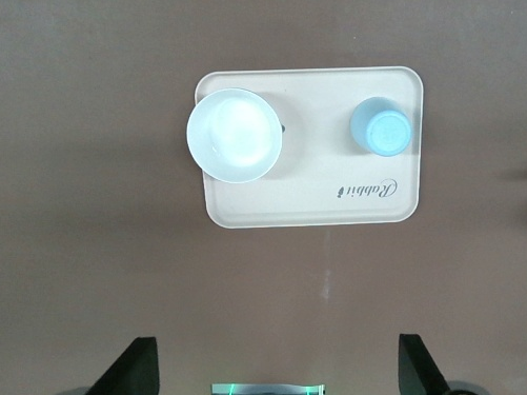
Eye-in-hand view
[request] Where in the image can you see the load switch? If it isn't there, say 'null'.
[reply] null
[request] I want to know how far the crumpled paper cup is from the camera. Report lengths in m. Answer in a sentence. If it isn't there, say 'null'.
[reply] null
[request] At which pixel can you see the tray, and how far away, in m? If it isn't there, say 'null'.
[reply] (313, 210), 0.600 m
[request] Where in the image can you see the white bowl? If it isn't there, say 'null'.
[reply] (234, 135)
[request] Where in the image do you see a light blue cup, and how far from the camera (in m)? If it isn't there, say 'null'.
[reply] (380, 127), 0.477 m
